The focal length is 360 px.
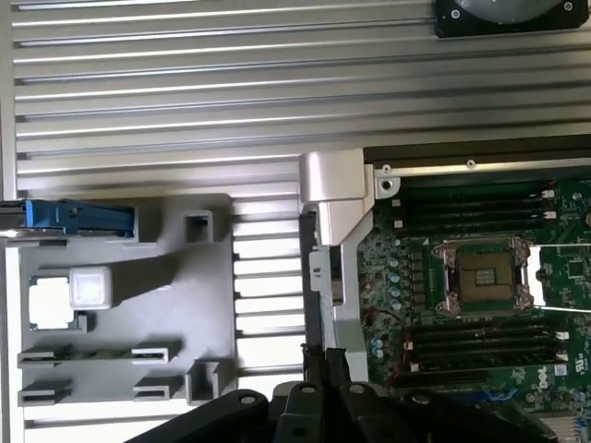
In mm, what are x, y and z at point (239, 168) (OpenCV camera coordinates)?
(-57, -59, 377)

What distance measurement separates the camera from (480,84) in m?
0.382

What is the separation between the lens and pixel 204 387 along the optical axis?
34.3cm

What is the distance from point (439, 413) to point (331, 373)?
0.039m

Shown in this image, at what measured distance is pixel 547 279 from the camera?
0.360 m

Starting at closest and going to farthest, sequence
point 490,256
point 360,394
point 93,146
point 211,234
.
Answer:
point 360,394 → point 211,234 → point 490,256 → point 93,146

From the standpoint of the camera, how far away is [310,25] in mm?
384

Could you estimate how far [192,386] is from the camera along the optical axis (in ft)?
1.068

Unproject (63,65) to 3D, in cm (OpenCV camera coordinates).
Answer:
(-24.8, -17.1, 38.5)

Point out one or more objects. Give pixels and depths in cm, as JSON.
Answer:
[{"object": "grey fixture tray", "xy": [175, 313], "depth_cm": 36.4}, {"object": "disk", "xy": [78, 216], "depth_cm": 25.2}]

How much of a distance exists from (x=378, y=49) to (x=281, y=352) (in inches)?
13.10

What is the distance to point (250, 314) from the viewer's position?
0.370 meters

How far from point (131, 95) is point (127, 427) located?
0.344 m

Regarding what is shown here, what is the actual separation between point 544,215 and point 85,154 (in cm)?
46.9

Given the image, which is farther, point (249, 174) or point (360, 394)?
point (249, 174)

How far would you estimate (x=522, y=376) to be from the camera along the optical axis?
0.357 m

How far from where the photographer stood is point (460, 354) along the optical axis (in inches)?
13.82

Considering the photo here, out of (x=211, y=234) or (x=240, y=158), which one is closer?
(x=211, y=234)
